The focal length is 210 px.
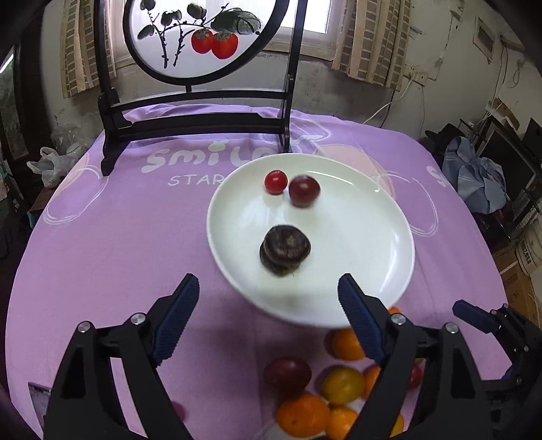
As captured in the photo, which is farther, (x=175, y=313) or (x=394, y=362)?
(x=175, y=313)

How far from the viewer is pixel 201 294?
0.643ft

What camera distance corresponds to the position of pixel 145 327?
6.6 centimetres

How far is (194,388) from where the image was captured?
136mm

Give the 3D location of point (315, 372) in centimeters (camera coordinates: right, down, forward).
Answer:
(4.5, 14.1, 15.6)

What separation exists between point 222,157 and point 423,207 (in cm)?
37.1

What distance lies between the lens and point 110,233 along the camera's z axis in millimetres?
221

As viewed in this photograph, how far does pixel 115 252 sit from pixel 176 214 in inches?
3.84

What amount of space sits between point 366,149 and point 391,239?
0.757 feet

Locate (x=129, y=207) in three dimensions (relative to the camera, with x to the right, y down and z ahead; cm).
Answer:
(-19.8, -2.2, 25.2)

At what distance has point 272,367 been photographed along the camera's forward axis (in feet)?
0.453

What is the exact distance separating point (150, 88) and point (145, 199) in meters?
0.869

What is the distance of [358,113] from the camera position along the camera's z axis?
2.976 feet

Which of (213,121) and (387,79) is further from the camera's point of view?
(387,79)

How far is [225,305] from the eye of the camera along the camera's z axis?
0.629ft

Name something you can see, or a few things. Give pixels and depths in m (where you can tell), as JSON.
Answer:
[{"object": "white plate", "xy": [366, 243], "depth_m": 0.247}, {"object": "dark red plum", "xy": [304, 191], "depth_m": 0.254}, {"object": "yellow fruit", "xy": [342, 386], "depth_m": 0.124}, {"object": "small red tomato", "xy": [275, 181], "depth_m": 0.270}, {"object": "round painted screen", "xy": [189, 37]}]

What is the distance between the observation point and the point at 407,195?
1.037 ft

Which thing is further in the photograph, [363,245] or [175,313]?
[363,245]
